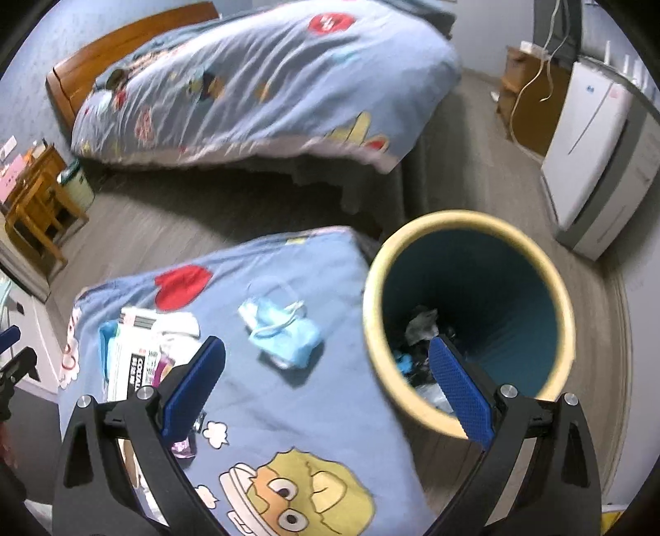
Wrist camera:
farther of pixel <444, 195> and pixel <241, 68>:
pixel <444, 195>
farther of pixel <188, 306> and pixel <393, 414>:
pixel <188, 306>
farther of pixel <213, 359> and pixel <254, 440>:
pixel <254, 440>
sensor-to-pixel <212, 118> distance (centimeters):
44
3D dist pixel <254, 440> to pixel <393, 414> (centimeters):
13
